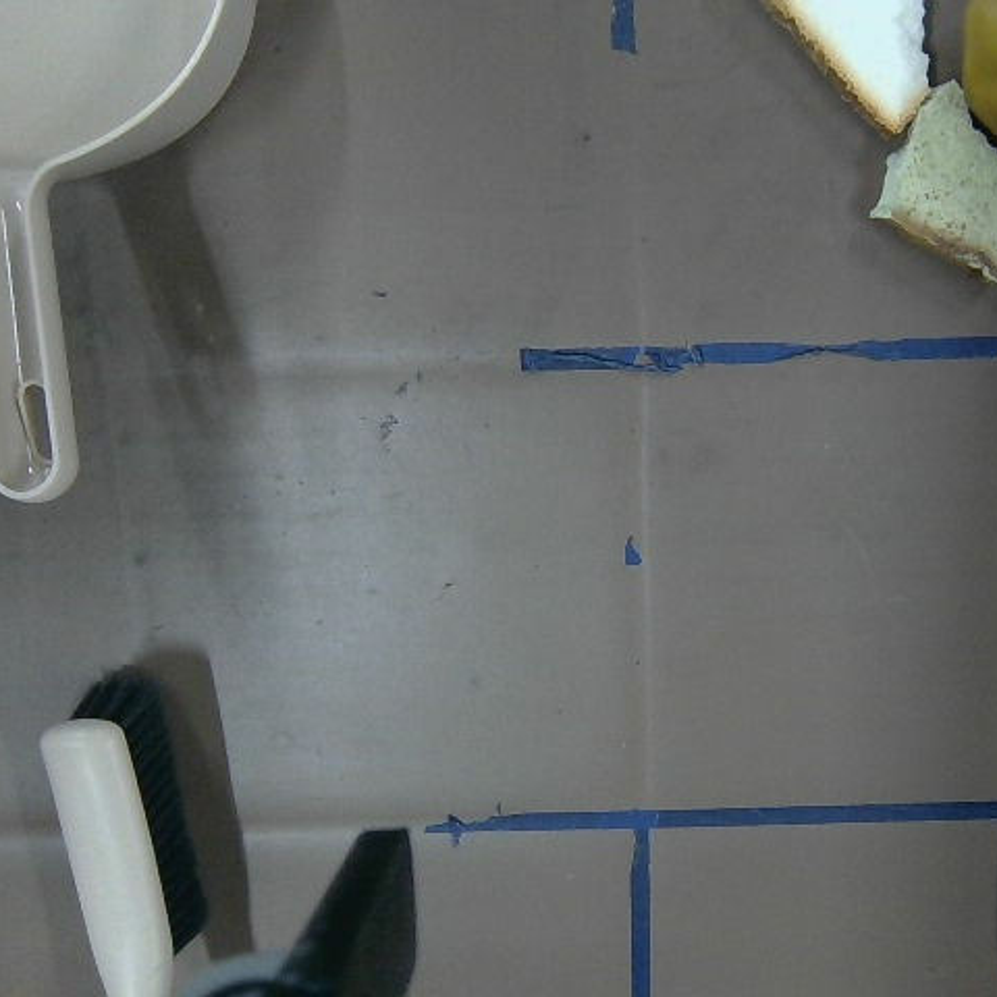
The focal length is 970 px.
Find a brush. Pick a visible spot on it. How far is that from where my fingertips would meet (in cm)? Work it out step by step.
Where the fingertips would meet: pixel (700, 846), depth ≈ 16.0 cm
Brush: pixel (111, 757), depth ≈ 43.6 cm
Forward = object depth - fingertip depth = 43.6 - 16.0 = 27.6 cm
Right of the fingertips ≈ -24.6 cm
Down from the fingertips ≈ 5.9 cm
Straight-line distance = √(forward² + right² + down²) = √(27.6² + (-24.6)² + 5.9²) = 37.4 cm
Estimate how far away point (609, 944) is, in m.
0.518
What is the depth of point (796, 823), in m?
0.504
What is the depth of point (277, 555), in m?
0.475
